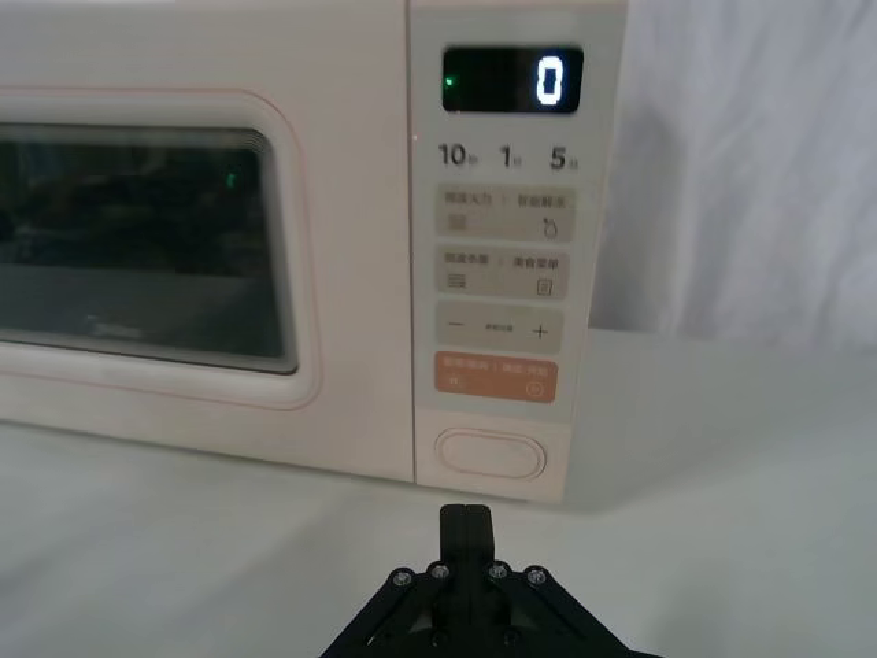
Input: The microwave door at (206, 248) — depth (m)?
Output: Its depth is about 0.269 m.
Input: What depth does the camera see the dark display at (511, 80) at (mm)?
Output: Maybe 203 mm.
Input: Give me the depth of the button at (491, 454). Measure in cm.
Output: 28.1 cm.
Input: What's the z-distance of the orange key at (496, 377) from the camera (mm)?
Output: 260 mm, roughly.
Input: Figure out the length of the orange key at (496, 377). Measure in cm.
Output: I make the orange key at (496, 377) about 5.8 cm.
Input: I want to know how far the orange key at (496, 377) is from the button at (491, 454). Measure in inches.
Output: Somewhere around 1.8 in.
